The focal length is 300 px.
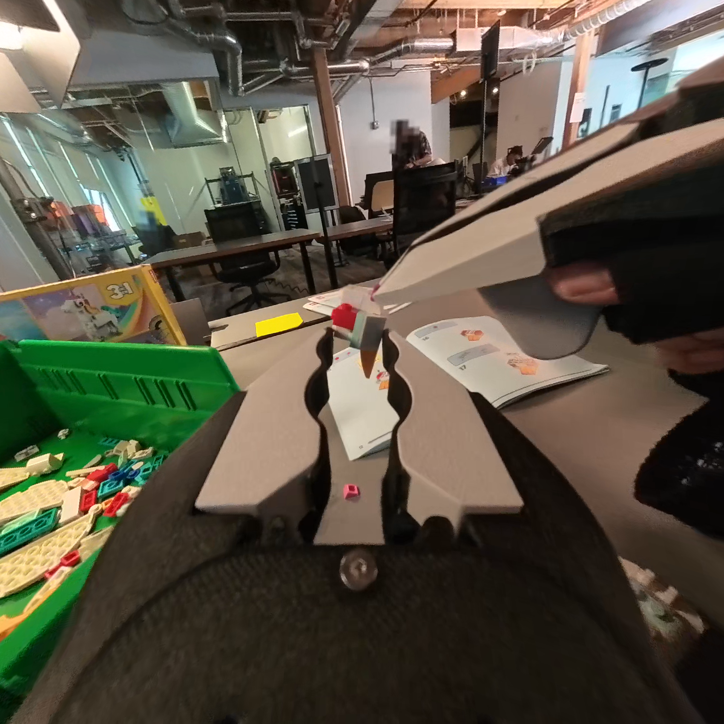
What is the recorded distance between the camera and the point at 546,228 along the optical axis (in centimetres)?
7.8

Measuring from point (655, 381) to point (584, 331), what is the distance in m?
0.231

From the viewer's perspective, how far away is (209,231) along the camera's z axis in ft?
9.339

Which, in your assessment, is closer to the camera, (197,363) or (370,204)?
(197,363)

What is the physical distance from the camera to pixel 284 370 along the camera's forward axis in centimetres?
10.4

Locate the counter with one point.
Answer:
(548, 450)

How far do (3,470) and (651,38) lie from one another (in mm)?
8120

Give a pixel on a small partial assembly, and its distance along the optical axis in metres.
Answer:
(358,327), 0.137 metres

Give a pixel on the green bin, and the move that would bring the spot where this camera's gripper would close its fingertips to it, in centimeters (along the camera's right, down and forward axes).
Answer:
[117,376], offset (-19.8, 2.7, 9.4)

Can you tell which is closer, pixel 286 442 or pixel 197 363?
pixel 286 442

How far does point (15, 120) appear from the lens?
474.7 cm

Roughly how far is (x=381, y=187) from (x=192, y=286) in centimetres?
368.1

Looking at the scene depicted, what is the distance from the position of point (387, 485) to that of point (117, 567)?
0.562 ft

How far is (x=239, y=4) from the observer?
3.578m

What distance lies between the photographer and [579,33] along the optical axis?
15.745 ft

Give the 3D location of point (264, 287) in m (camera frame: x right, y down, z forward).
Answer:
(-1.117, -0.849, 3.482)

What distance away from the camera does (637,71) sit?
4.879 m

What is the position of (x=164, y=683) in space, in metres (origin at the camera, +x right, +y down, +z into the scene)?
(-0.025, 0.041, 0.039)

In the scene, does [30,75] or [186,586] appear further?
[30,75]

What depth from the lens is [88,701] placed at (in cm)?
3.8
